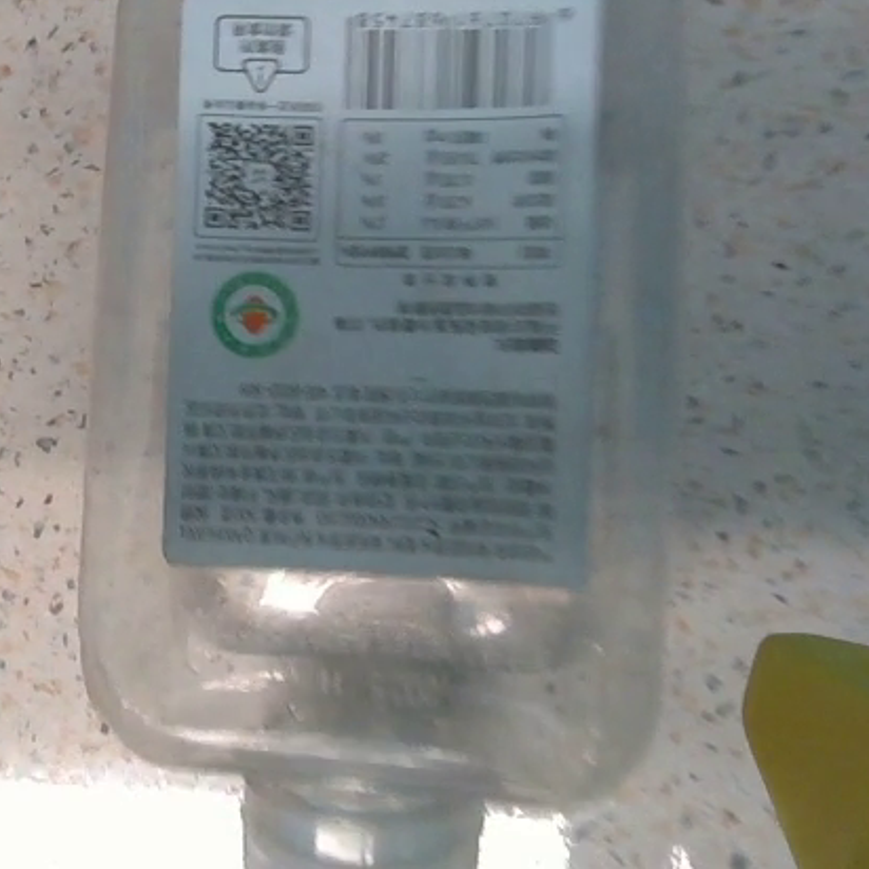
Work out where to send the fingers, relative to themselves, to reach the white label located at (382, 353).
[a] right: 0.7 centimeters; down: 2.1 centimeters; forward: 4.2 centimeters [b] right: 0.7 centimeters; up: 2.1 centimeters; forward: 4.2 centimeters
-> b
